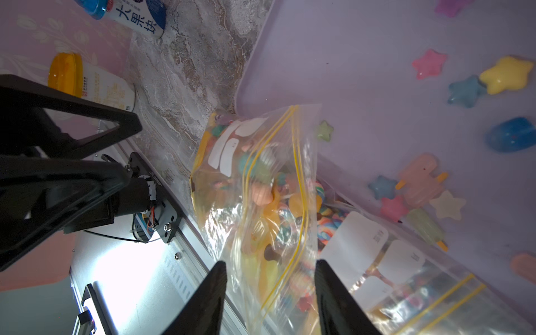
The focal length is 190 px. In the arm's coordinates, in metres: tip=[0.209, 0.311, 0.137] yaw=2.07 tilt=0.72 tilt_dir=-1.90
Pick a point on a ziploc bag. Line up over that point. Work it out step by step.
Ziploc bag: at (416, 292)
Spot straight below the gripper: (327, 221)
Error right in the picture ≈ 0.068 m
Error up in the picture ≈ -0.026 m
Picture right, in the arm's axes = (cos(yaw), sin(yaw)) = (cos(2.07), sin(2.07)) = (-0.479, 0.878)
Picture up, in the arm's axes = (-sin(yaw), cos(yaw)) = (-0.878, -0.479)
Move = error right · picture right + error up · picture up = 0.068 · (-0.479, 0.878) + (-0.026) · (-0.878, -0.479) = (-0.010, 0.072) m
New position = tip + move = (0.209, 0.311) + (-0.010, 0.072) = (0.199, 0.383) m
Length of the move = √((-0.010)² + 0.072²) = 0.073 m
Already lined up (within 0.02 m)? 0.073 ≥ 0.02, so no
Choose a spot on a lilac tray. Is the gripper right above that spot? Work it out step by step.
Lilac tray: at (335, 51)
Spot straight below the gripper: (327, 221)
Error right in the picture ≈ 0.011 m
Error up in the picture ≈ 0.165 m
Picture right, in the arm's axes = (cos(yaw), sin(yaw)) = (cos(2.07), sin(2.07)) = (-0.479, 0.878)
Picture up, in the arm's axes = (-sin(yaw), cos(yaw)) = (-0.878, -0.479)
Move = error right · picture right + error up · picture up = 0.011 · (-0.479, 0.878) + 0.165 · (-0.878, -0.479) = (-0.150, -0.069) m
New position = tip + move = (0.209, 0.311) + (-0.150, -0.069) = (0.059, 0.242) m
Length of the move = √((-0.150)² + (-0.069)²) = 0.165 m
Lined up (within 0.02 m)? 0.165 ≥ 0.02, so no
